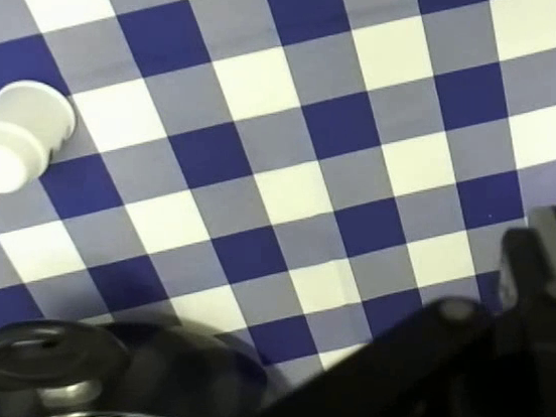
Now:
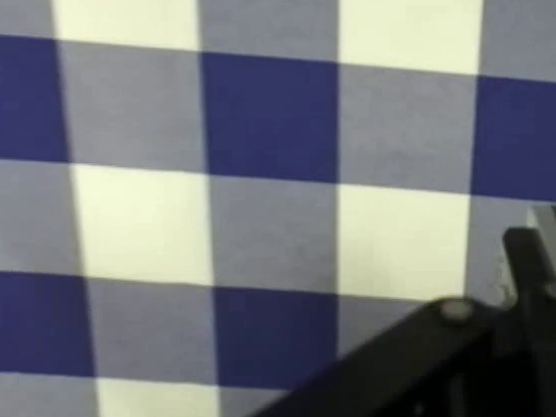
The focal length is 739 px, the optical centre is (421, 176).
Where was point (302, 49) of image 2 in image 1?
[346, 89]
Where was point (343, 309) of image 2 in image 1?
[401, 202]
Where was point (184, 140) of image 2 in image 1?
[301, 147]
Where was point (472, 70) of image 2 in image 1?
[430, 74]
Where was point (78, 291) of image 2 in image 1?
[269, 232]
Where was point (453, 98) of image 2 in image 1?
[425, 89]
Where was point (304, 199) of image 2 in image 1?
[366, 157]
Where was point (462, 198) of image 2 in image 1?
[443, 134]
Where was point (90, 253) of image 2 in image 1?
[270, 212]
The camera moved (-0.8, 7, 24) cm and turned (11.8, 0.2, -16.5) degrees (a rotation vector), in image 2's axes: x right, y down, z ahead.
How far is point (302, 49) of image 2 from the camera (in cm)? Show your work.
In image 1: (346, 89)
Lens distortion: small
Corrected for the turn = (346, 89) rotated by (-11.8, -0.2, 16.5) degrees = (350, 222)
Shift in y = 222 - 49 = 173 px
Pixels from centre = 222 - 176 = 46 px
Depth = (focal length * move down - pixels from centre * move ahead) / shift = (739 * 7 - 46 * 24) / 173 = (5173 - 1104) / 173 = 4069 / 173 = 23.5 cm
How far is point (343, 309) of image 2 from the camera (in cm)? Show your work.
In image 1: (401, 202)
Lens distortion: small
Corrected for the turn = (401, 202) rotated by (-11.8, -0.2, 16.5) degrees = (369, 348)
Shift in y = 348 - 309 = 39 px
Pixels from centre = 348 - 176 = 172 px
Depth = (focal length * move down - pixels from centre * move ahead) / shift = (739 * 7 - 172 * 24) / 39 = (5173 - 4128) / 39 = 1045 / 39 = 26.8 cm
